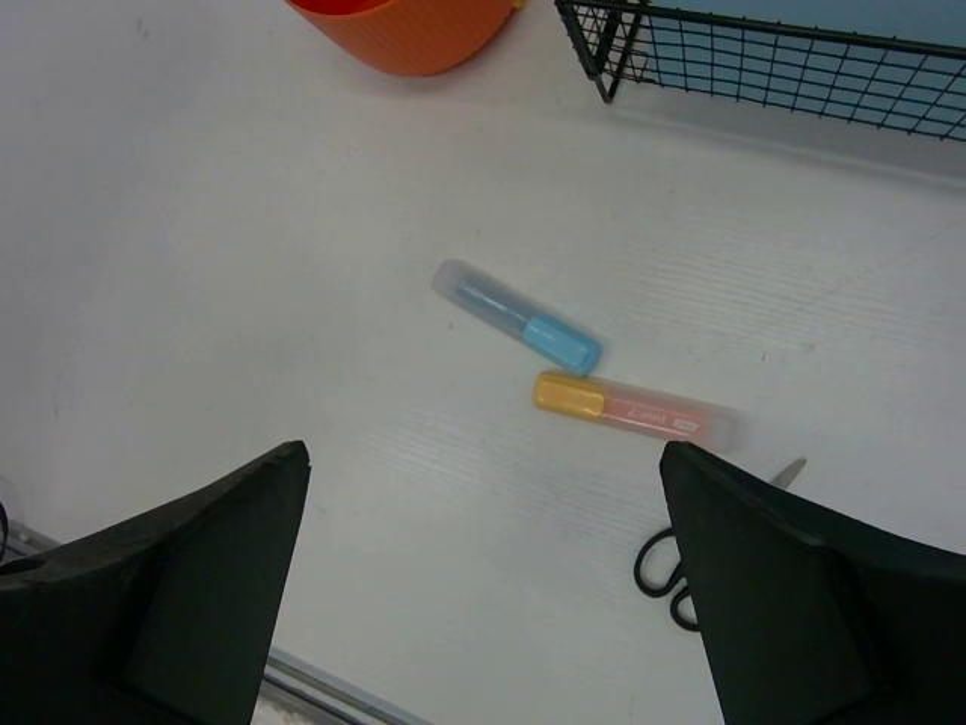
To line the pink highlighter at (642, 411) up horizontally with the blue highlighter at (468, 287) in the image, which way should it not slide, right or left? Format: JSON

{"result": "right"}

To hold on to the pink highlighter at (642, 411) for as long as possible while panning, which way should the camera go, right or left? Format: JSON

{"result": "right"}

